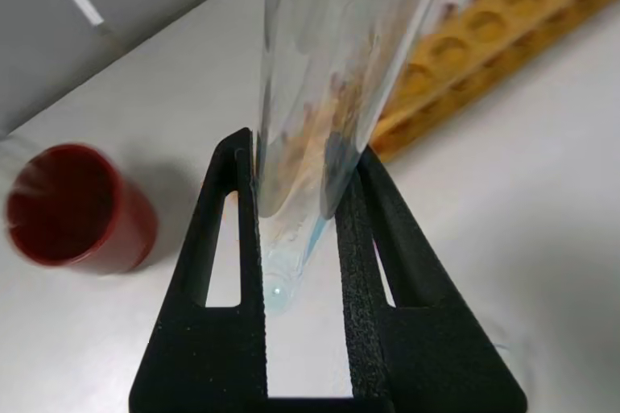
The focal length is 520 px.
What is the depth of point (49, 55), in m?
0.430
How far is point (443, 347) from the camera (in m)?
0.074
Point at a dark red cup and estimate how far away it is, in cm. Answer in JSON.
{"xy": [81, 220], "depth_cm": 40.0}
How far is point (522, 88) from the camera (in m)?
0.396
